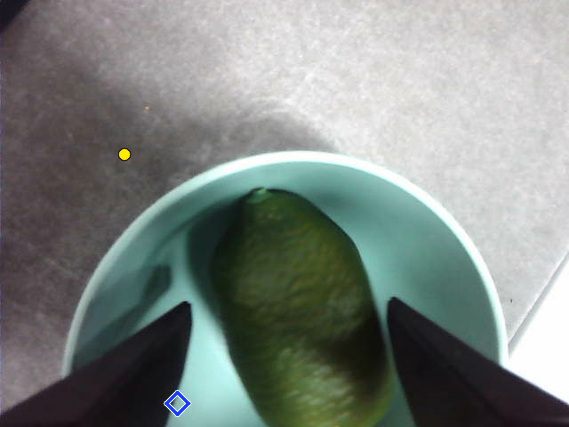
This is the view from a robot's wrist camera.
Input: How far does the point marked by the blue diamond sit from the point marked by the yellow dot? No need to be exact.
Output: 9 cm
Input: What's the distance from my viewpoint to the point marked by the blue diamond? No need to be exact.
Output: 14 cm
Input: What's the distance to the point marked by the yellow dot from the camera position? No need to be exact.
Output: 15 cm
